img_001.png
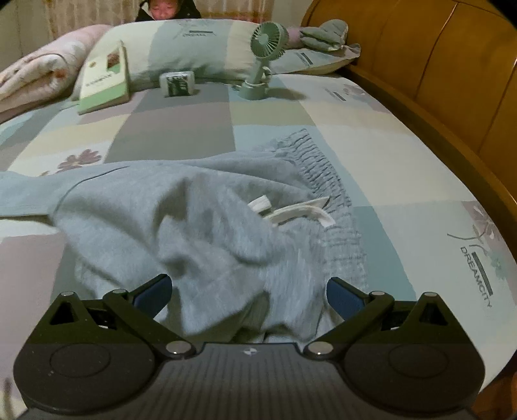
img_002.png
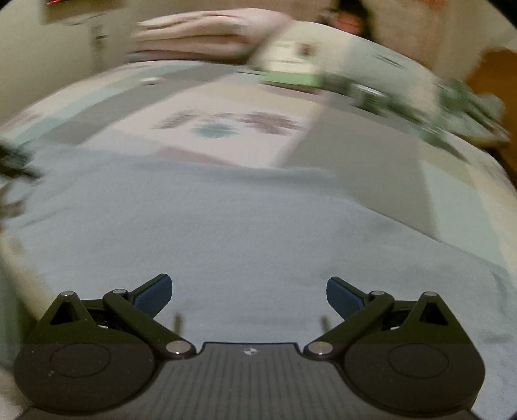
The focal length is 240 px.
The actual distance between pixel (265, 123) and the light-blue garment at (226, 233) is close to 28.4 cm.
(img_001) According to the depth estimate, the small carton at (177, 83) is 51.4 cm from the camera.
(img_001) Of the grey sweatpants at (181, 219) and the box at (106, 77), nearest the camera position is the grey sweatpants.
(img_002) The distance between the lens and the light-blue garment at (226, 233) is 22.8 cm.
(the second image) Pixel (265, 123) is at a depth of 42.8 cm.
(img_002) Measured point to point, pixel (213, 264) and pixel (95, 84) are 102.0 cm apart.
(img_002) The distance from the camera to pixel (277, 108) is 49.3 cm.
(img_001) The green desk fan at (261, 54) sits 46.3 cm from the camera.
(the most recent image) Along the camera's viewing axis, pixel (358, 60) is 57.9 cm out.
